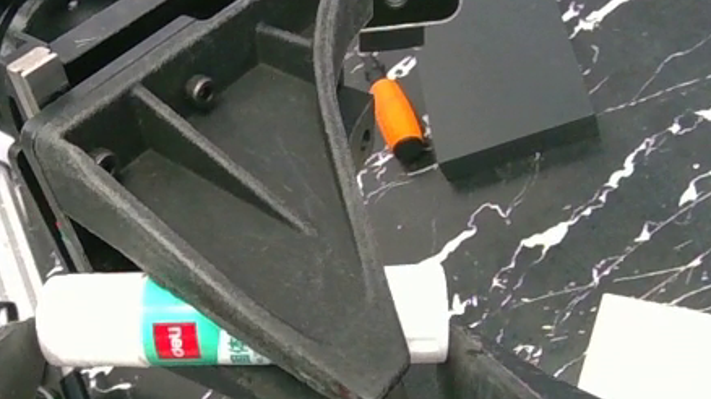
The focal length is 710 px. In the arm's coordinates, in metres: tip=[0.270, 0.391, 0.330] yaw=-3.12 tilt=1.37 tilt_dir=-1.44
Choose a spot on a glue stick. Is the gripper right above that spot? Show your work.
Glue stick: pixel (114, 321)
Spot straight below the gripper: (233, 338)
Offset right in the image ≈ -0.015 m
Offset up in the image ≈ 0.000 m
Image right, in the arm's axes = (cos(yaw), sin(yaw)) = (cos(-3.12), sin(-3.12)) = (-1.000, -0.022)
Image up, in the arm's axes = (-sin(yaw), cos(yaw)) = (0.022, -1.000)
Move = offset right × image right + offset up × image up = -0.015 × (-1.000, -0.022) + 0.000 × (0.022, -1.000) = (0.015, 0.000) m
New position = tip + move = (0.270, 0.391) + (0.015, 0.000) = (0.285, 0.391) m
Length of the move = √(0.015² + 0.000²) = 0.015 m
Lined up (within 0.02 m)? 0.015 < 0.02, so yes
